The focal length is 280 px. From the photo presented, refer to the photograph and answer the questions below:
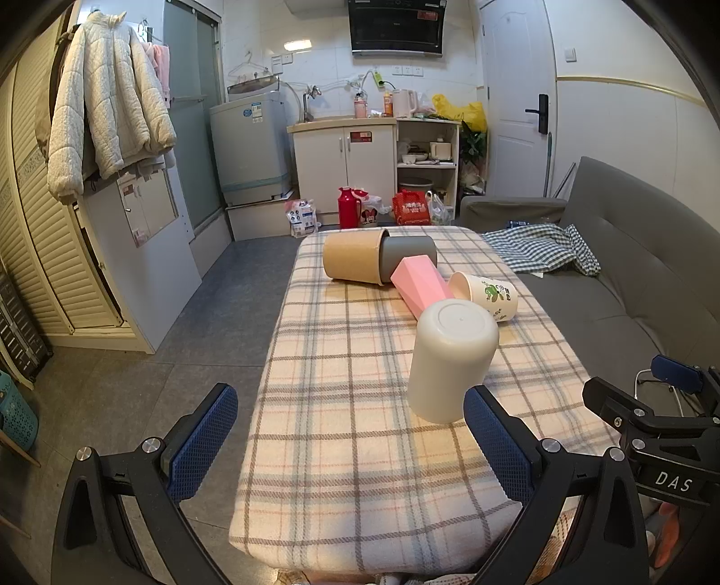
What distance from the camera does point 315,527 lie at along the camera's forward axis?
0.542ft

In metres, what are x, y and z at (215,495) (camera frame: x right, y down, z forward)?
(-0.375, 0.521, 0.574)

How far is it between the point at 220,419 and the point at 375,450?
0.570ft

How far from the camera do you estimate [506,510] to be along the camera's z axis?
15.3cm

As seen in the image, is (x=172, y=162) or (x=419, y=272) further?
(x=172, y=162)

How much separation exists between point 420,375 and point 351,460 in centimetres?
9.5

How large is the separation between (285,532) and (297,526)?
1.1cm

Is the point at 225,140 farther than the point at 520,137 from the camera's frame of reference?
Yes

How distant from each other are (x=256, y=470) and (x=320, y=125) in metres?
1.944

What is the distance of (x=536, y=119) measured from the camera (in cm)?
106.1

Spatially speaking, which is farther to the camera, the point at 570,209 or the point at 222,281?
the point at 222,281

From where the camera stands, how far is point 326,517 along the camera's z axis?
173mm

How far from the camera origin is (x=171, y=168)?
3.696ft

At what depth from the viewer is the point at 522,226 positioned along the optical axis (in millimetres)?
958

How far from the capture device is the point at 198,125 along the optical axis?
133.9 cm

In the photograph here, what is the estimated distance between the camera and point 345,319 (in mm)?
368

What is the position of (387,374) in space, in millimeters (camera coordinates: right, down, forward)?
(40, 72, 291)

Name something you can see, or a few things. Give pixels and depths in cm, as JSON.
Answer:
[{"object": "grey cup", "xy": [406, 251], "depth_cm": 38.1}, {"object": "brown cup", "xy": [353, 261], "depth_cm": 39.1}, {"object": "checked cloth", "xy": [360, 405], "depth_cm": 26.1}]
